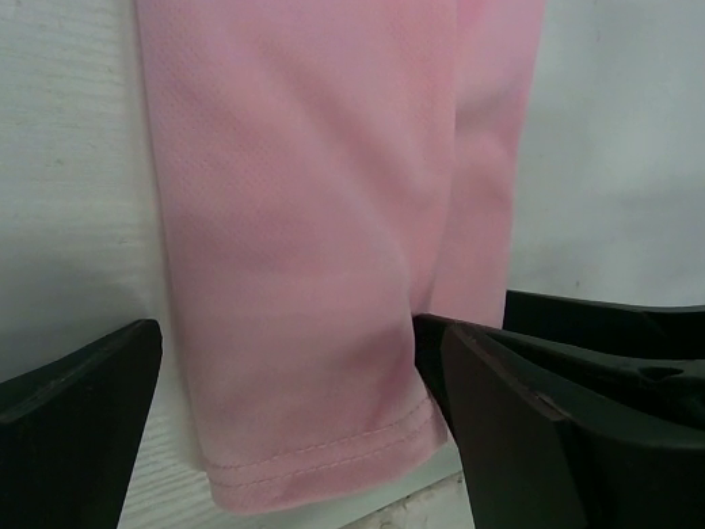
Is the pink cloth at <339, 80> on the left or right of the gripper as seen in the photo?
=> right
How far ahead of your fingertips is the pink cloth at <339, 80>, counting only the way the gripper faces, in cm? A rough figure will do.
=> 6 cm
